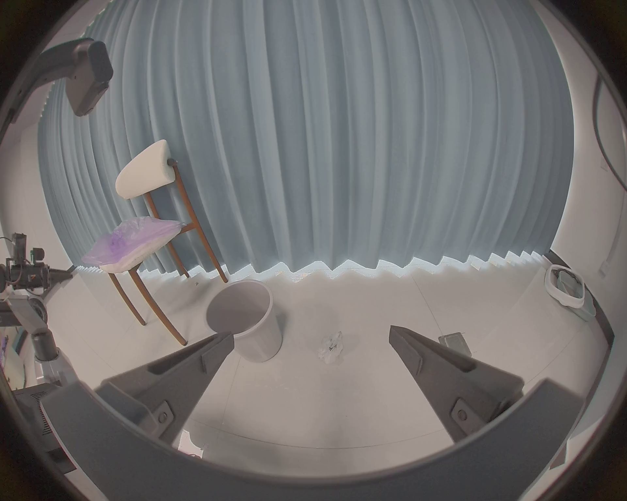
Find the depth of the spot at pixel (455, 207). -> 66.3 centimeters
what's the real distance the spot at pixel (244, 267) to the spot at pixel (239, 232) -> 24.3 centimeters
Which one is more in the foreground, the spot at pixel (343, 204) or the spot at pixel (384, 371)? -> the spot at pixel (384, 371)
